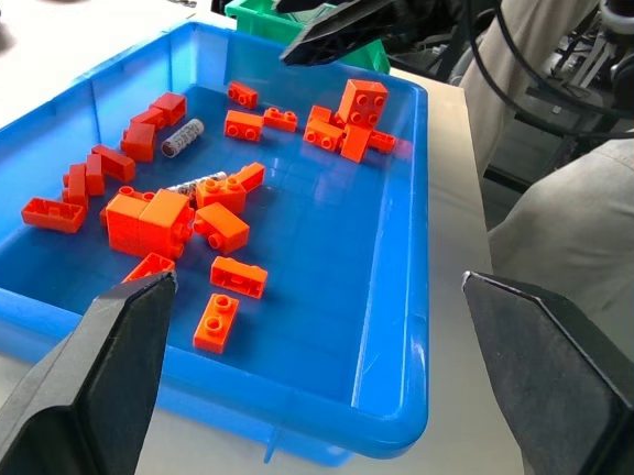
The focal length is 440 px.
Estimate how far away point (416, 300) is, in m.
0.193
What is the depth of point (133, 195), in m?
0.275
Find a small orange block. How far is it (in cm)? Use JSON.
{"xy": [210, 338], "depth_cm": 20.9}
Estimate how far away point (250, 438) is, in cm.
18.8
